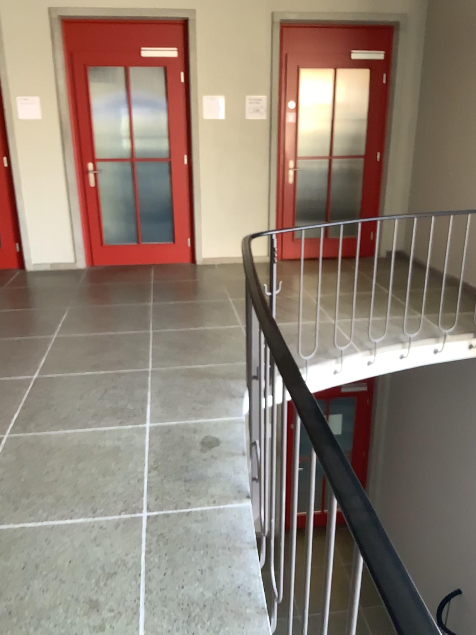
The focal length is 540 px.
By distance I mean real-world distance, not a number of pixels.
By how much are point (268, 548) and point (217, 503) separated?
1.90 ft

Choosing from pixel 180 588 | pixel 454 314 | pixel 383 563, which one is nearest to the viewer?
pixel 383 563

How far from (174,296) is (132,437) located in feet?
7.56

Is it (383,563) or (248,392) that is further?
(248,392)

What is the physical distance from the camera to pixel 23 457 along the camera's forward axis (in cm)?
251

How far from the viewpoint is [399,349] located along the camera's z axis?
12.6 ft

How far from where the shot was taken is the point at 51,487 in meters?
2.30

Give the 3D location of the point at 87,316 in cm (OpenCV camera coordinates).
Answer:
(-120, -1, 431)

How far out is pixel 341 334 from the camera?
13.0ft

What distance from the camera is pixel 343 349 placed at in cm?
377

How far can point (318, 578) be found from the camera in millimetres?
1058

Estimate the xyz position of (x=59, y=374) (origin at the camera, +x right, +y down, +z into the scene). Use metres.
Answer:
(-1.10, 0.35, 3.33)

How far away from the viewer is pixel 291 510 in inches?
50.3

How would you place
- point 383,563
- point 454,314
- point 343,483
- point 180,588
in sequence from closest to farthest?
1. point 383,563
2. point 343,483
3. point 180,588
4. point 454,314

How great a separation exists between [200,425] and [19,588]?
1155 millimetres

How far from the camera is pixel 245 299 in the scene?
7.64 ft

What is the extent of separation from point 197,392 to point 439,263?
6.12 ft

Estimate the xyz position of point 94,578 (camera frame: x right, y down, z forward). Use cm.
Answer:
(-49, 89, 185)

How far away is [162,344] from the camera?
12.4 ft

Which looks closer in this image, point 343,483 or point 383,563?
point 383,563

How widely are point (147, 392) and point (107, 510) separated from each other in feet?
3.27

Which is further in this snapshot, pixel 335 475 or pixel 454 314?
pixel 454 314

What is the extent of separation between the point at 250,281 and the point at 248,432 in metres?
0.80
